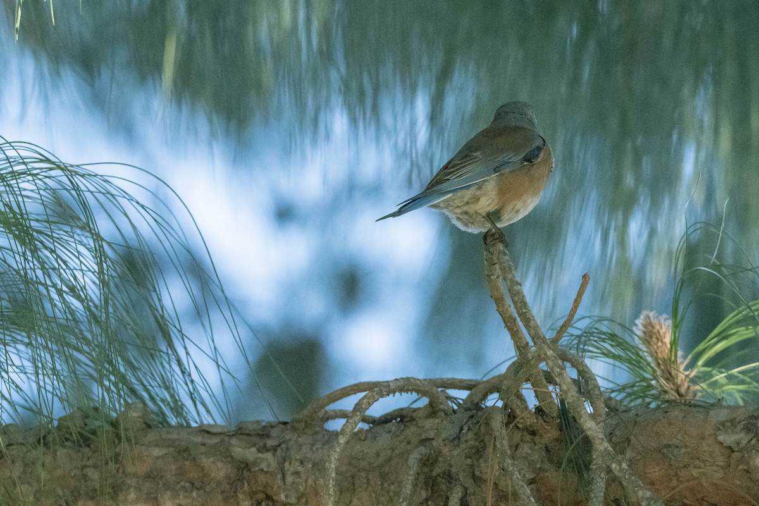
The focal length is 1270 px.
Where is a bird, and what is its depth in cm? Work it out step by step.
Location: (490, 174)
Opposite edges: (376, 220), (540, 135)
Apparent size = √((540 − 376)² + (220 − 135)²) = 185 px
Actual size ≈ 14.9 cm
Depth = focal length × actual size ÷ apparent size = 1270 × 14.9 ÷ 185 = 102.3 cm
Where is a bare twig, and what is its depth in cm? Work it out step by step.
Location: (508, 315)
Opposite edges: (483, 234), (553, 415)
Apparent size = √((553 − 483)² + (415 − 234)²) = 194 px
Actual size ≈ 13.6 cm
Depth = focal length × actual size ÷ apparent size = 1270 × 13.6 ÷ 194 = 89.0 cm
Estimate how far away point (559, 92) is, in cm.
102.2
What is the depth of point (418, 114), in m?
1.104
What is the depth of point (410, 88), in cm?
107.1
